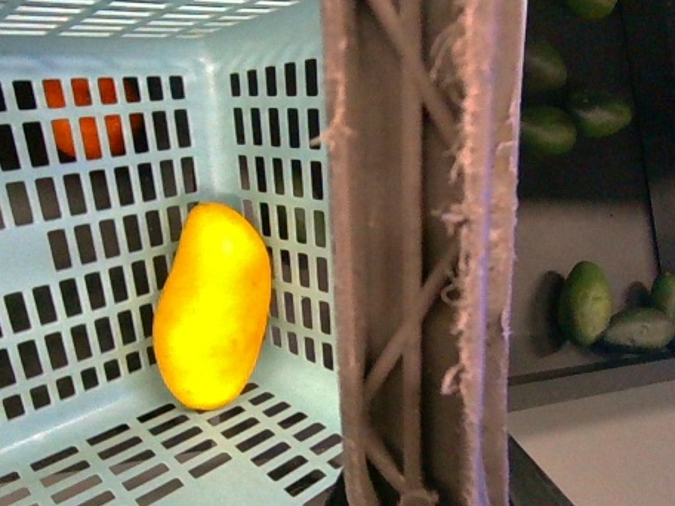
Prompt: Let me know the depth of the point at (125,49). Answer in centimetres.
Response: 30.7

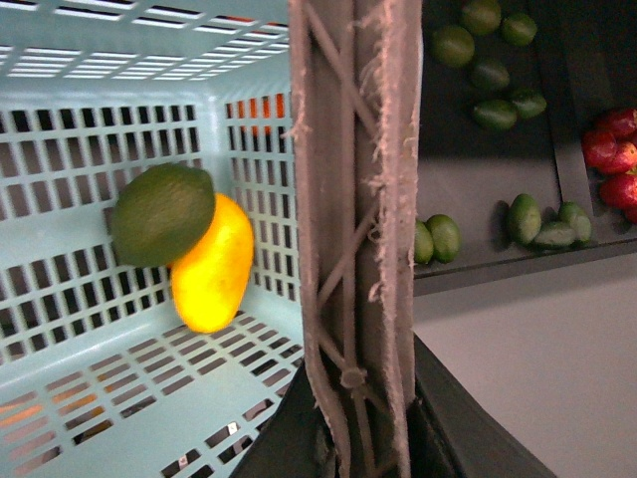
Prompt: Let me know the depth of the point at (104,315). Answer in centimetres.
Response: 30.2

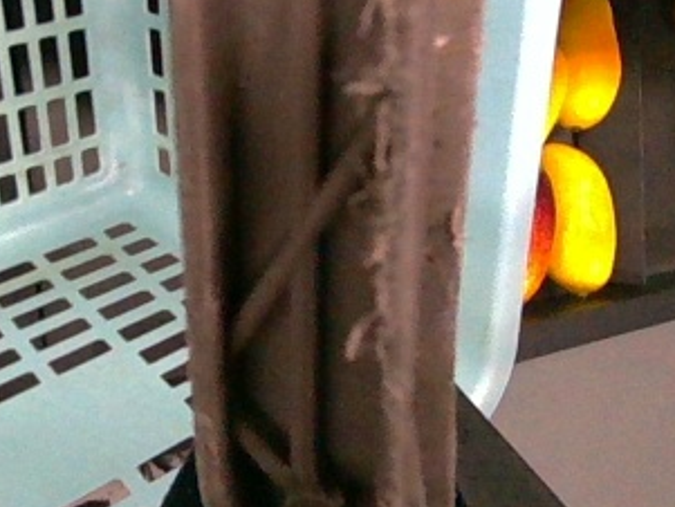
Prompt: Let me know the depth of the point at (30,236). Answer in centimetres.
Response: 35.9

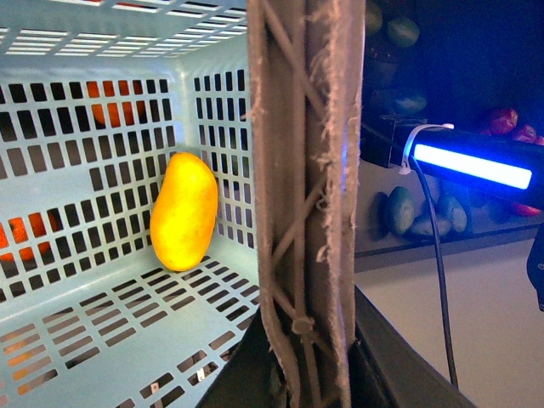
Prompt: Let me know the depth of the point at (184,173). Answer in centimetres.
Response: 30.0

